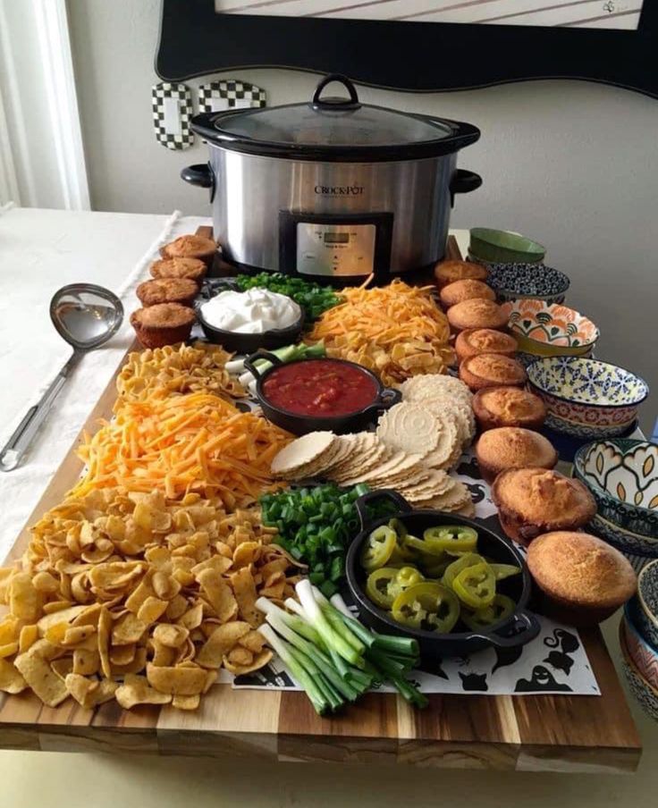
**Question:** What's the distance from my viewpoint to the glass lid at pixel x=334, y=130 in meters?
**Answer:** 1.39 m

**Question:** How far does the glass lid at pixel x=334, y=130 extend at its longest in meters?
**Answer:** 0.35 m

**Question:** The slow cooker, length end to end in meters?
**Answer:** 0.35 m

**Question:** depth from camera for the slow cooker
Give it in meters.
**Answer:** 1.34 m

**Question:** So how long's the shredded cheddar cheese pile at pixel x=182, y=450 in meters?
**Answer:** 0.18 m

